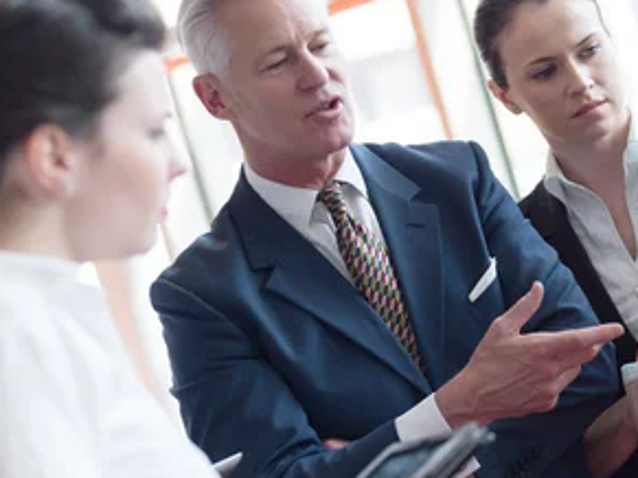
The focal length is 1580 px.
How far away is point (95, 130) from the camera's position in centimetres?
160

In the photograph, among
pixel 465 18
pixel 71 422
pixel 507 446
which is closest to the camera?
pixel 71 422

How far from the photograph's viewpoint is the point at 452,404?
7.17 feet

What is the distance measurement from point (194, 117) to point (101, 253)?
352 cm

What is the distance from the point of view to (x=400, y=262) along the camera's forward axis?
8.01 ft

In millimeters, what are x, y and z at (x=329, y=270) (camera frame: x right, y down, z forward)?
(17, 49, 2431)

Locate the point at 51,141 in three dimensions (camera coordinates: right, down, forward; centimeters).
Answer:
(-27, -10, 158)

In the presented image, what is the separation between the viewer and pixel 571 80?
8.81 ft

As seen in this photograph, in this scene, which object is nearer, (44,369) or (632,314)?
(44,369)

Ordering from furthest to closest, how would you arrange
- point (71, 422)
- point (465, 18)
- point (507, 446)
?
point (465, 18), point (507, 446), point (71, 422)

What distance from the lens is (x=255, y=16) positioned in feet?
8.22

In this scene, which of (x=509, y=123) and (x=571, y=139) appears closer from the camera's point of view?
(x=571, y=139)

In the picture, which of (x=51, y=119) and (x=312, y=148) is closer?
(x=51, y=119)

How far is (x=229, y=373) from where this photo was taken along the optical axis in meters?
2.37

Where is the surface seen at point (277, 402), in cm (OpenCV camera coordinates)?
(-6, 24, 234)

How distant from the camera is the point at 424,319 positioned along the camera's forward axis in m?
2.42

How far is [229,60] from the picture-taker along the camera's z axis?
8.29 feet

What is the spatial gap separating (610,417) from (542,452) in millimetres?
199

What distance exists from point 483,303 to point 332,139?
0.35m

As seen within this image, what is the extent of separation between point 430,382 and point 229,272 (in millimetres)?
353

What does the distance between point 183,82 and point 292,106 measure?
2721mm

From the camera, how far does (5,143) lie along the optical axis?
62.1 inches

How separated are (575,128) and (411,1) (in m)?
1.75
